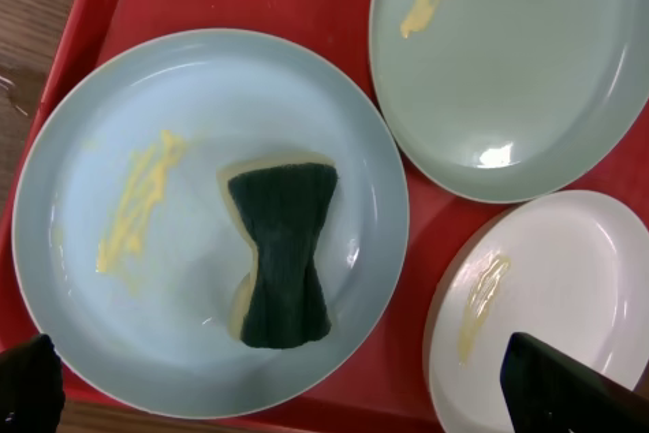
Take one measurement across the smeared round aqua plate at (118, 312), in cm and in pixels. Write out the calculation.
Real size ≈ 18.5 cm
Opposite edges: (97, 70), (325, 377)
Size in the image = sqrt((325 - 97)^2 + (377 - 70)^2) = 382 px
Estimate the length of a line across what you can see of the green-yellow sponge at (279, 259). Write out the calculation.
Real size ≈ 9.4 cm
Opposite edges: (279, 153), (279, 347)
Size in the image = 347 - 153 = 194 px
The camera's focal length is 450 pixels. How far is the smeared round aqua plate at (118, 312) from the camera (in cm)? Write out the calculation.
Distance = focal length * real size / size in the image = 450 * 18.5 / 382 = 21.8 cm
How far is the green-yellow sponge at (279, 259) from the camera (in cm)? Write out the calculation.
Distance = focal length * real size / size in the image = 450 * 9.4 / 194 = 21.8 cm
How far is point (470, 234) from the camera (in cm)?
27.1
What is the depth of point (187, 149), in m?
0.21
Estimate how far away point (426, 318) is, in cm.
27.1
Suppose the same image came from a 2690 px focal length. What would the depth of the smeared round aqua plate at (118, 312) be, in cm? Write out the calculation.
Distance = focal length * real size / size in the image = 2690 * 18.5 / 382 = 130.3 cm
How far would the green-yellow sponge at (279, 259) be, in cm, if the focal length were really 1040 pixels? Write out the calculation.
Distance = focal length * real size / size in the image = 1040 * 9.4 / 194 = 50.4 cm
